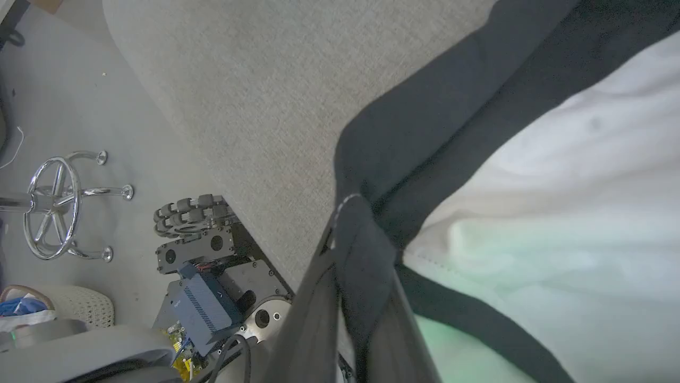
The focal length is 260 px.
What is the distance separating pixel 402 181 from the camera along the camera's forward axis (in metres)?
0.138

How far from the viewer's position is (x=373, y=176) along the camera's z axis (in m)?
0.131
